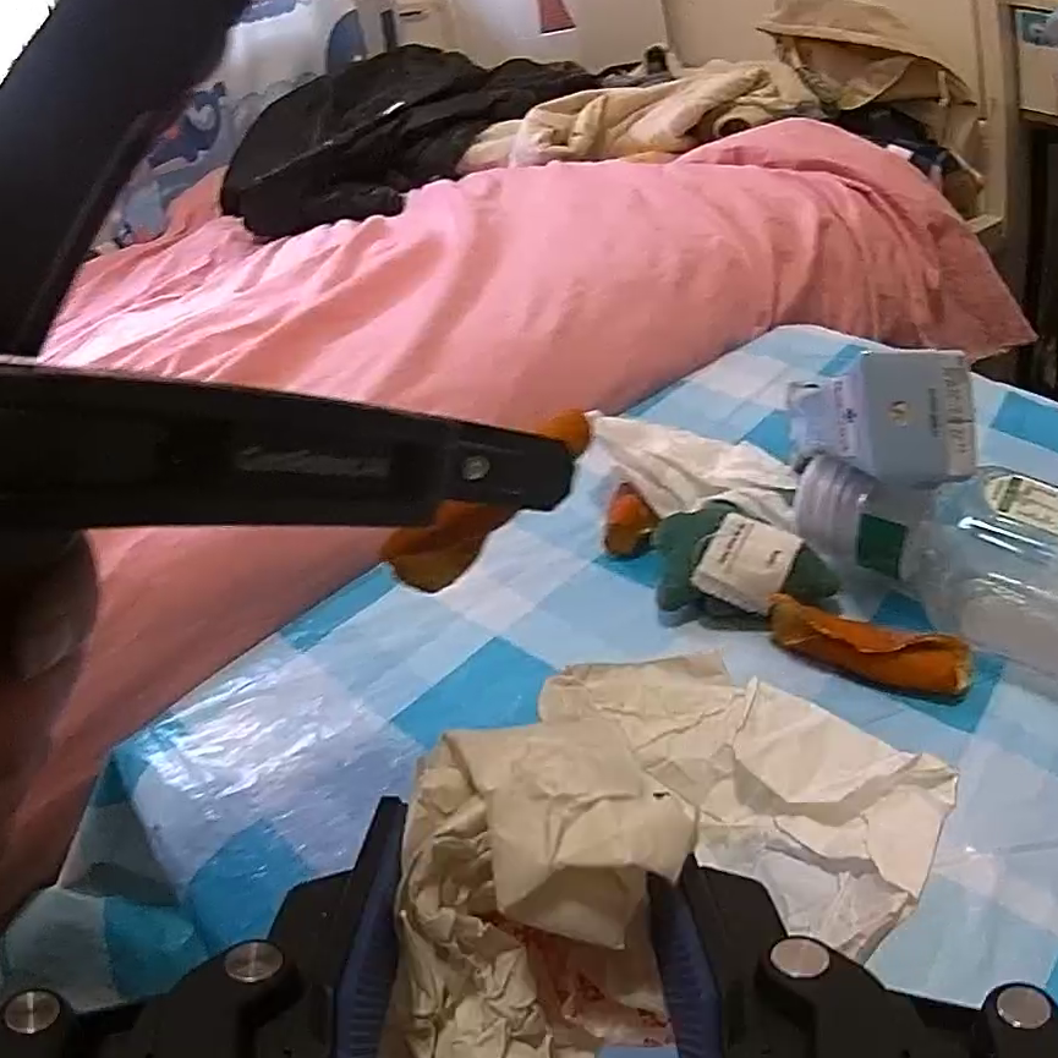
Q: Based on the image, is the white paper label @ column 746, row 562 less than 50 mm across?
A: Yes.
Q: how far and which way, in camera directions (left/right, up/down, forward/back), is the small green plush scrap @ column 685, row 535 from the white paper label @ column 746, row 562? I need it in millimeters. A rough figure will do.
A: Left by 19 mm, up by 12 mm, forward by 17 mm.
